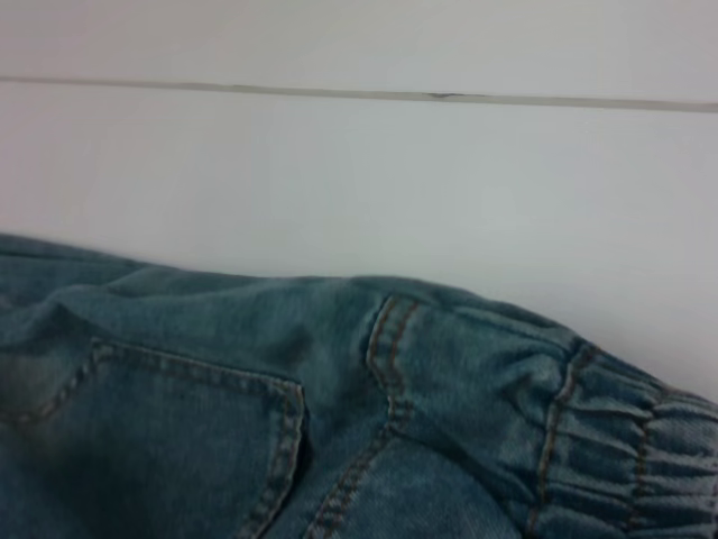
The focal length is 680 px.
Of pixel (469,128) and pixel (34,135), the one with the larger depth is pixel (34,135).
Of pixel (603,51) and pixel (175,136), the one with the larger depth is pixel (175,136).
Of pixel (440,84) and pixel (581,300), the one with the larger depth is pixel (440,84).
The camera's distance to pixel (110,222) comes out to 33.4 centimetres.
In the real scene, pixel (175,136) and pixel (440,84) are separated by 13.7 centimetres, point to point.
